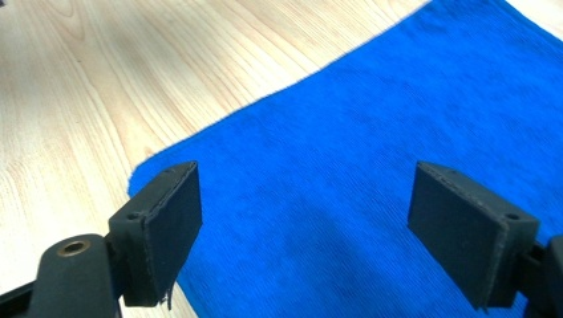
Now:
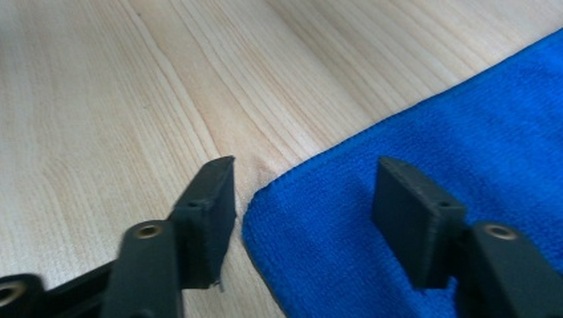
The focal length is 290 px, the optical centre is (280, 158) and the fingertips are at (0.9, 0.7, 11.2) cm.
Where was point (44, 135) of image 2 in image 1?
[9, 147]
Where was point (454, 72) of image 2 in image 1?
[292, 73]
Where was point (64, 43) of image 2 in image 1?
[26, 86]
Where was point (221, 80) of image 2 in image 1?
[130, 100]
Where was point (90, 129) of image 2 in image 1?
[40, 139]
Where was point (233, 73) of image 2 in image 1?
[139, 95]
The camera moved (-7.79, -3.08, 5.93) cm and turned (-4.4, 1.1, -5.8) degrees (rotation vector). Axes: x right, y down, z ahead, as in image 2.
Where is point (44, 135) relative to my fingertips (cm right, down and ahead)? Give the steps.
Match in image 1: (9, 147)
Lens distortion: small
Corrected for the turn = (9, 147) rotated by (4.4, -1.1, 5.8) degrees = (-1, 96)
Shift in x = -1 - 44 = -45 px
Pixels from centre = -1 - 280 = -281 px
Depth = (focal length × move right - pixels from centre × move ahead) / shift = (290 × (-7.79) - (-281) × 5.93) / (-45) = (-2259.1 - (-1666.33)) / (-45) = -592.77 / (-45) = 13.2 cm
Right of the camera = (x - centre x) × depth / focal length = (44 - 280) × 13.2 / 290 = -10.7 cm
Down from the camera = (y - centre y) × depth / focal length = (135 - 158) × 13.2 / 290 = -1.0 cm
Offset = (right, down, depth) - fingertips = (-10.7, -1.0, 13.2) - (0.9, 0.7, 11.2) = (-11.6, -1.7, 2.0) cm
Between the fingers? no
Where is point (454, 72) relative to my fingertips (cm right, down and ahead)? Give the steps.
Match in image 1: (292, 73)
Lens distortion: small
Corrected for the turn = (292, 73) rotated by (4.4, -1.1, 5.8) degrees = (297, 50)
Shift in x = 297 - 454 = -157 px
Pixels from centre = 297 - 280 = 17 px
Depth = (focal length × move right - pixels from centre × move ahead) / shift = (290 × (-7.79) - 17 × 5.93) / (-157) = (-2259.1 - 100.81) / (-157) = -2359.91 / (-157) = 15.0 cm
Right of the camera = (x - centre x) × depth / focal length = (454 - 280) × 15.0 / 290 = 9.0 cm
Down from the camera = (y - centre y) × depth / focal length = (72 - 158) × 15.0 / 290 = -4.4 cm
Offset = (right, down, depth) - fingertips = (9.0, -4.4, 15.0) - (0.9, 0.7, 11.2) = (8.1, -5.1, 3.8) cm
Between the fingers? no
